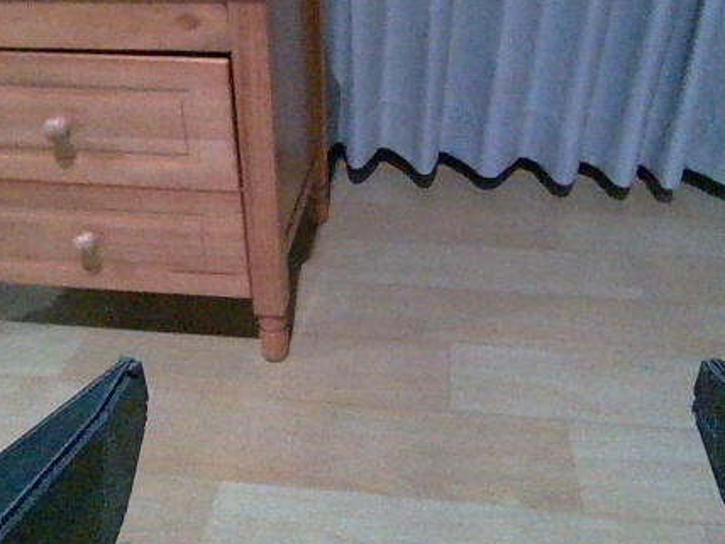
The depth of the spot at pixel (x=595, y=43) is 98.1 cm.
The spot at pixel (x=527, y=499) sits 71.3 cm from the camera.
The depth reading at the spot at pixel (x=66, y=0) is 61.7 cm.
